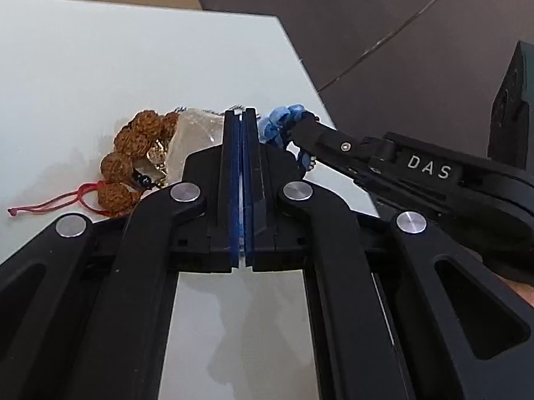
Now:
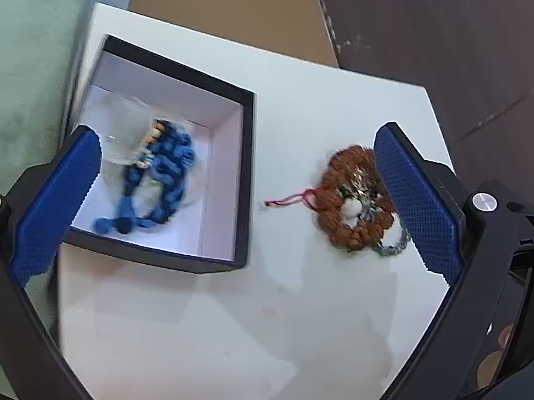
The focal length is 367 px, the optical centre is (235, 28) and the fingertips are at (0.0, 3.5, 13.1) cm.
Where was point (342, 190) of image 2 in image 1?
[138, 178]
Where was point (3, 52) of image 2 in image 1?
out of view
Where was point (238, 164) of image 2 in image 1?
out of view
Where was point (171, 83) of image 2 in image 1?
out of view
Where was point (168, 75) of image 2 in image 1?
out of view
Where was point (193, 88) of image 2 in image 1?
out of view
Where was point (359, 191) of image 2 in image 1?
[165, 176]
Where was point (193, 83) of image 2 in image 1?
out of view
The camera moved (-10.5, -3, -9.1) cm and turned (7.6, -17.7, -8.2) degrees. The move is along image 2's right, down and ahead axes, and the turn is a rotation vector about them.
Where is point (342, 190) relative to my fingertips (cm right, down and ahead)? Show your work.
In image 1: (138, 178)
Lens distortion: too large to triangulate
Depth by eye ≈ 28.1 cm
Right of the camera ≈ 9.1 cm
Down from the camera ≈ 13.8 cm
Offset = (right, down, depth) - fingertips = (9.1, 13.8, 28.1) - (0.0, 3.5, 13.1) = (9.1, 10.3, 15.0) cm
Between the fingers? no
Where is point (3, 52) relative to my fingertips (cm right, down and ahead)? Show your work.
In image 1: out of view, so can't triangulate
Depth by eye ≈ 22.8 cm
Right of the camera ≈ -16.9 cm
Down from the camera ≈ 1.8 cm
Offset = (right, down, depth) - fingertips = (-16.9, 1.8, 22.8) - (0.0, 3.5, 13.1) = (-16.9, -1.7, 9.7) cm
Between the fingers? no
